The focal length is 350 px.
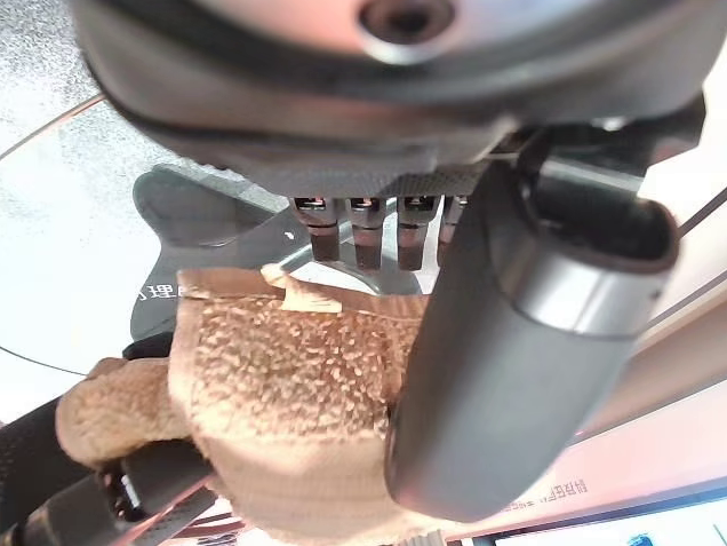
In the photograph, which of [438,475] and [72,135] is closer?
[438,475]

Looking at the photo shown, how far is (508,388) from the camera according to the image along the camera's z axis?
0.210 feet

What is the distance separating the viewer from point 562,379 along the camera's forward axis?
59mm

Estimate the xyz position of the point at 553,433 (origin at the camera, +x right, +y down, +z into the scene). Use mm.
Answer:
(40, 34, 69)

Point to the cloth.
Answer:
(296, 400)

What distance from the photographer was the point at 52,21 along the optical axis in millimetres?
519

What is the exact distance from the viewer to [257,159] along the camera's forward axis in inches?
2.52

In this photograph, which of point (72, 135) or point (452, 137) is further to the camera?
point (72, 135)

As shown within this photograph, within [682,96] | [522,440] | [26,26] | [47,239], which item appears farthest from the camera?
[47,239]

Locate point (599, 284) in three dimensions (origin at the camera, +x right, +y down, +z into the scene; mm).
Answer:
(34, 2, 48)

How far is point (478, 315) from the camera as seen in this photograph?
6.0 centimetres

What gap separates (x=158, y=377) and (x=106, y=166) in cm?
71.2

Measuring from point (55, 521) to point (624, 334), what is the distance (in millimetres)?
245

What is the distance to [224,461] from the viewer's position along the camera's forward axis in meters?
0.110

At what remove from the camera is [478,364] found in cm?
6.4

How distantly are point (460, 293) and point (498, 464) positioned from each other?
0.045 meters

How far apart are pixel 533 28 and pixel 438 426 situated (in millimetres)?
74

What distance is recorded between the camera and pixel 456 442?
0.077 meters
